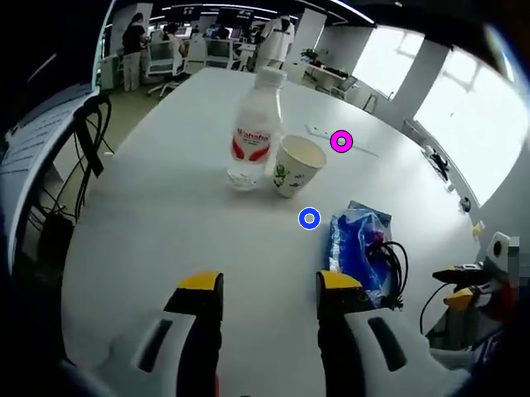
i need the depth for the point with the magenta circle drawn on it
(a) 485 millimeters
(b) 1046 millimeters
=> a
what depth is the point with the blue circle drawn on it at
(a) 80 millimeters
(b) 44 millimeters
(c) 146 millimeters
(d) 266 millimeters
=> d
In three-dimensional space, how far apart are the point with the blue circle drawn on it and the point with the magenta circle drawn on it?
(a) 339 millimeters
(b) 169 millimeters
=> a
